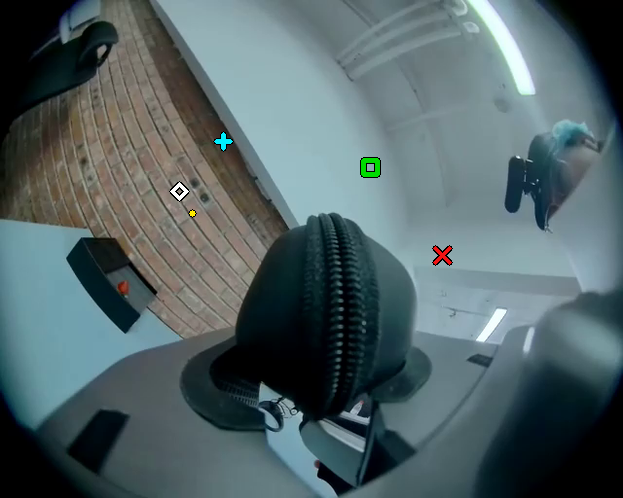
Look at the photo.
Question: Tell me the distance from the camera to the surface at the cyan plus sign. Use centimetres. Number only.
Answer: 51.9

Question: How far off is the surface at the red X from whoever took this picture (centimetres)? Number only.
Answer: 96.2

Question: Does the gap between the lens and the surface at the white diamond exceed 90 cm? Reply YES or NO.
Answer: NO.

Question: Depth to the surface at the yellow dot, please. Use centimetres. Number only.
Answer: 47.1

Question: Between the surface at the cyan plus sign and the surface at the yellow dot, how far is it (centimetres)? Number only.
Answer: 35.6

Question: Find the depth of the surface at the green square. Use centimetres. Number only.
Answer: 105.2

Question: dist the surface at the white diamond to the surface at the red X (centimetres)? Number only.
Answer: 168.7

